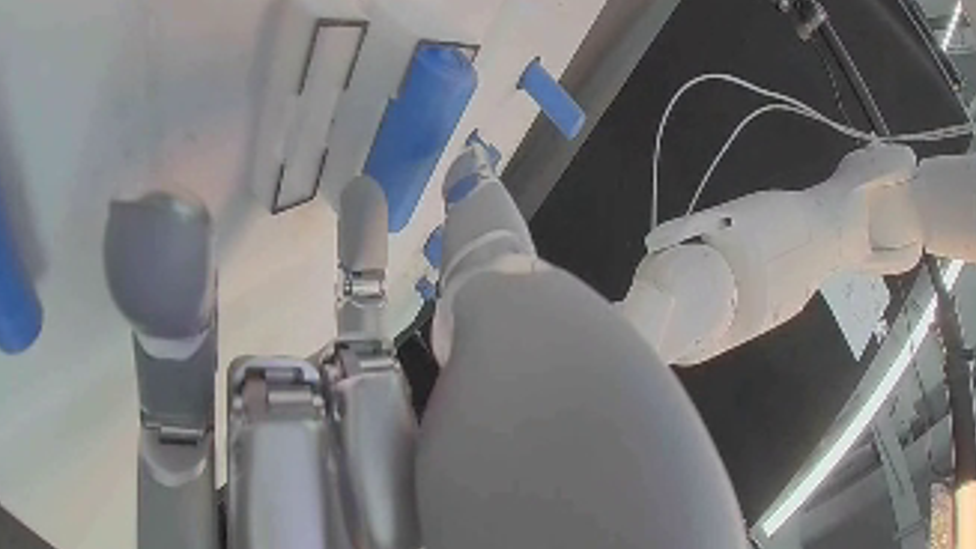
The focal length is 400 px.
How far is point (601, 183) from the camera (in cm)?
72.3
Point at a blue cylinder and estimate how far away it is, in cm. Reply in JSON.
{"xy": [440, 82], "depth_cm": 11.6}
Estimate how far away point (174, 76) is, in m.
0.075
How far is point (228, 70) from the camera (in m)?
0.086
